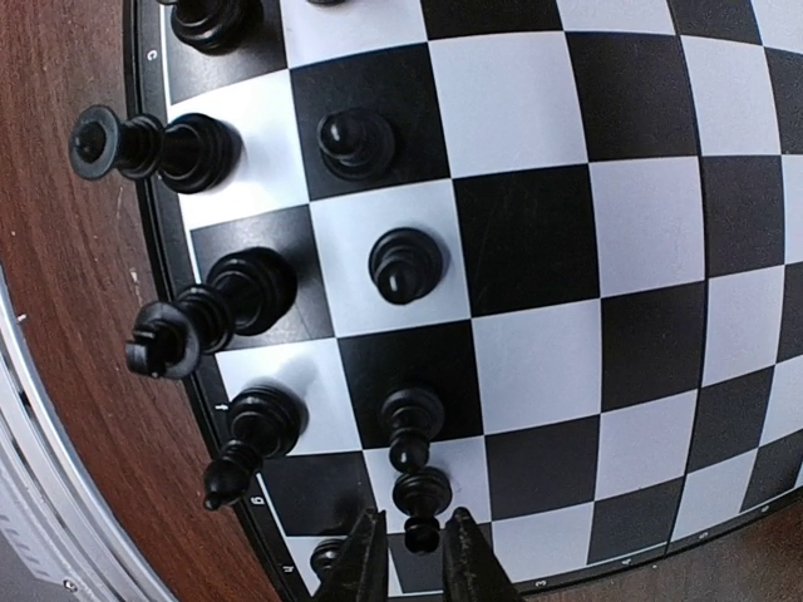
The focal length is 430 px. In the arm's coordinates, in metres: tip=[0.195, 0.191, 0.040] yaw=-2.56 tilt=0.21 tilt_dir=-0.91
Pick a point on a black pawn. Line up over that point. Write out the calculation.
Black pawn: at (422, 494)
Where the gripper would land: (414, 525)
Offset right in the image ≈ 0.002 m
Offset up in the image ≈ 0.003 m
Image right, in the arm's axes = (cos(yaw), sin(yaw)) = (cos(-2.56), sin(-2.56)) = (-0.836, -0.549)
Image up, in the arm's axes = (-sin(yaw), cos(yaw)) = (0.549, -0.836)
Move = offset right · image right + offset up · image up = 0.002 · (-0.836, -0.549) + 0.003 · (0.549, -0.836) = (0.000, -0.004) m
Target = tip + move = (0.195, 0.191) + (0.000, -0.004) = (0.195, 0.187) m
Distance to move = √(0.000² + (-0.004)²) = 0.004 m
Already lined up (within 0.02 m)? 0.004 < 0.02, so yes
